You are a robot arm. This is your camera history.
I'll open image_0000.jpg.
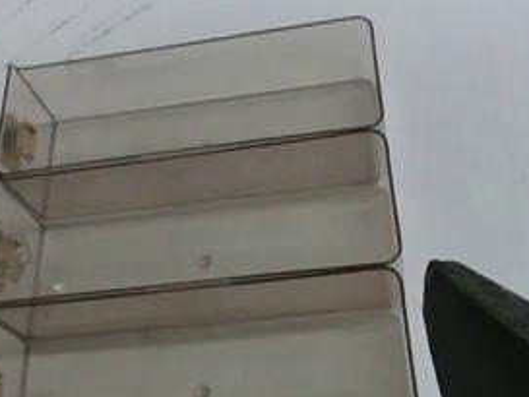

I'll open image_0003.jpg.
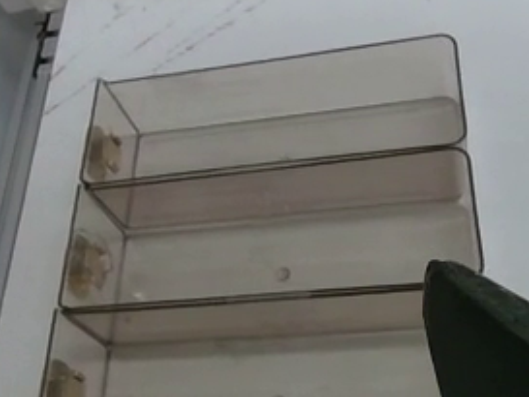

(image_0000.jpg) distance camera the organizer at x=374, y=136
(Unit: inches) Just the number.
17.1
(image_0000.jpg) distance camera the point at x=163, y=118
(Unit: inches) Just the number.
20.0
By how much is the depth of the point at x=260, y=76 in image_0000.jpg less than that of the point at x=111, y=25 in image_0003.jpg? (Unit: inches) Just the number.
4.0
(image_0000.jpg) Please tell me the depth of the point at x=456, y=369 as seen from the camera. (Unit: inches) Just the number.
5.2
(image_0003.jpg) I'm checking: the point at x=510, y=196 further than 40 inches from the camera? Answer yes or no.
No.
